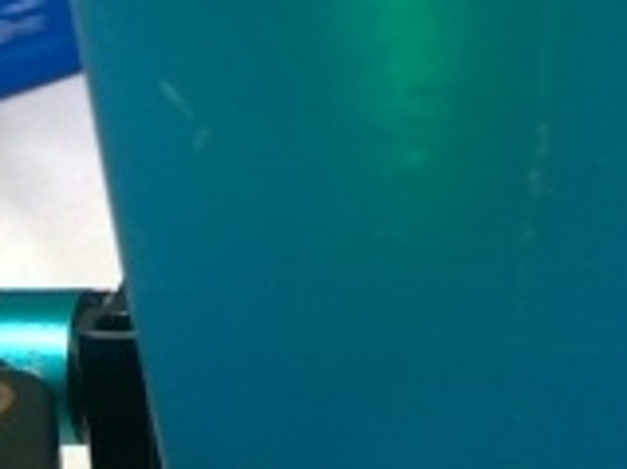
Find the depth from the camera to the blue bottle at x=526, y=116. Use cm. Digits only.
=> 4.6
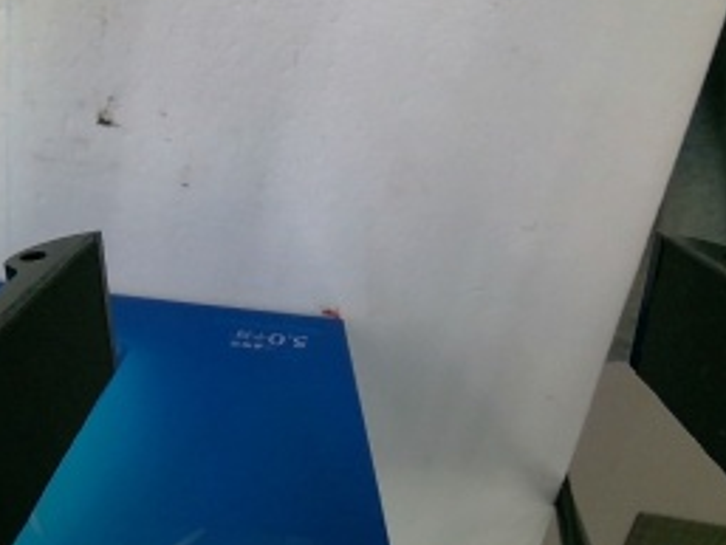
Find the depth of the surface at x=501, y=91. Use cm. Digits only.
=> 27.6
